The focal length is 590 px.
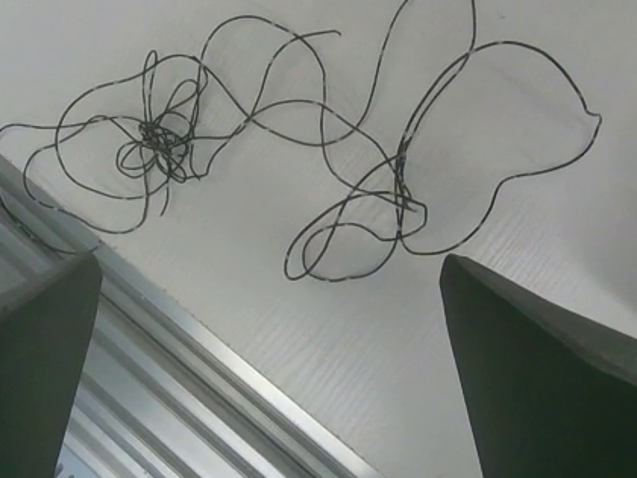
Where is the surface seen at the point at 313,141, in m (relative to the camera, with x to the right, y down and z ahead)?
(-0.004, -0.060, 0.364)

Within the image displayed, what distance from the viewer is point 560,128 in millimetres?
343

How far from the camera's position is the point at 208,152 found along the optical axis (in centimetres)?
37.5

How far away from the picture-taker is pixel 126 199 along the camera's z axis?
1.254 ft

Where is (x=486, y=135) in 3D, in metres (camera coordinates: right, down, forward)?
(0.097, -0.060, 0.349)

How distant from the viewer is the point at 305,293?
370mm

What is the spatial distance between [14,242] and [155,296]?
0.11 m

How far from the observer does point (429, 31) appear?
350 millimetres

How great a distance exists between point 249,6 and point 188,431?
0.28m

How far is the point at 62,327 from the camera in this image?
123mm

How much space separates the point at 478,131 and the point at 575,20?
8.1 cm

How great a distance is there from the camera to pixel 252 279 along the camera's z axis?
37.5 centimetres

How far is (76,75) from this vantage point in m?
0.39

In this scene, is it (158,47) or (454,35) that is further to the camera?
(158,47)

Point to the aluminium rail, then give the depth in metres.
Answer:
(208,348), 0.382 metres

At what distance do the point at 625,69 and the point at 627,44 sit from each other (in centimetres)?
1.4

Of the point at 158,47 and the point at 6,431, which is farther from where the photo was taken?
the point at 158,47

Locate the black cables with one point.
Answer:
(163, 143)

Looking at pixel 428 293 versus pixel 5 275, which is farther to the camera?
pixel 5 275
